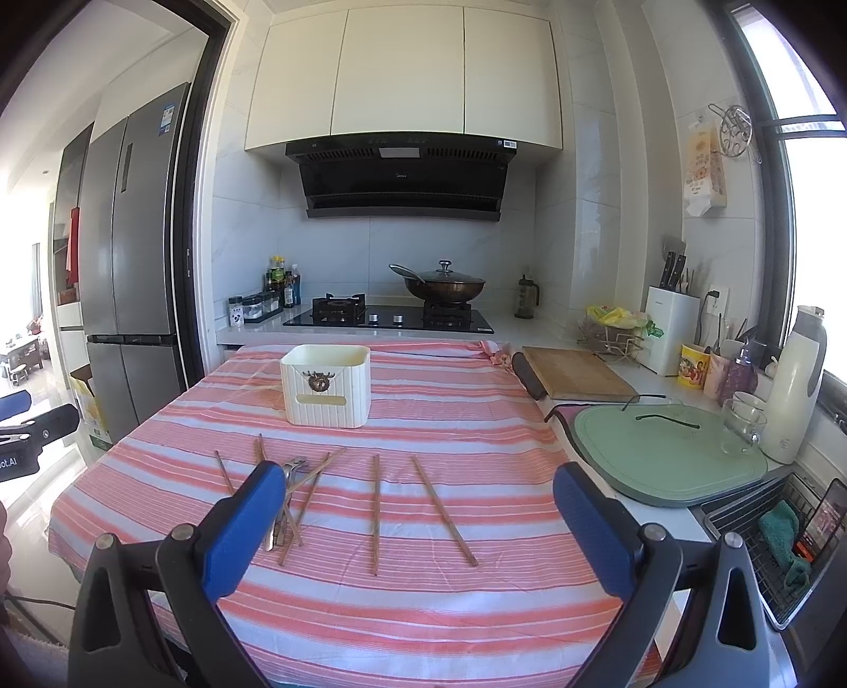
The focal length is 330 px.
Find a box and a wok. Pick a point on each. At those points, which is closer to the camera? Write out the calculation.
Box: at (324, 378), depth ~ 56.7 cm
Wok: at (442, 285), depth ~ 113.7 cm
Compare the depths: 56.7 < 113.7
Closer to the camera: box
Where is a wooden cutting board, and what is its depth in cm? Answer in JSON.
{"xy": [577, 376], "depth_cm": 68.4}
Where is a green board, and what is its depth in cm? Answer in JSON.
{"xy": [660, 462], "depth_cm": 36.8}
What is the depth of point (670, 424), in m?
0.47
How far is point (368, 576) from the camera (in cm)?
30.0
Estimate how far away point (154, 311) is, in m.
0.96
